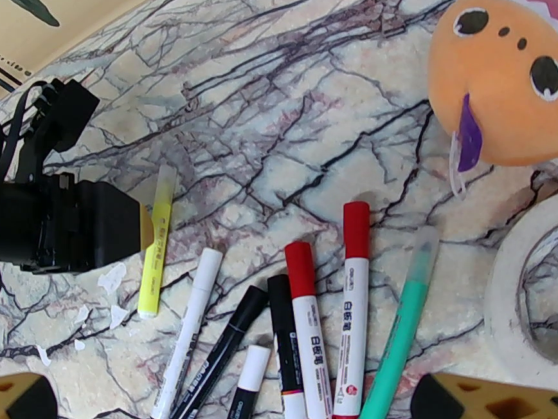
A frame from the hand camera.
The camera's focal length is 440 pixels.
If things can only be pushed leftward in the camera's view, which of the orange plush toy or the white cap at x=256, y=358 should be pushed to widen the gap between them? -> the white cap
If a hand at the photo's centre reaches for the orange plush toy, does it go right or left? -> right
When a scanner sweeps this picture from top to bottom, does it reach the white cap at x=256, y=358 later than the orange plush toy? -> yes
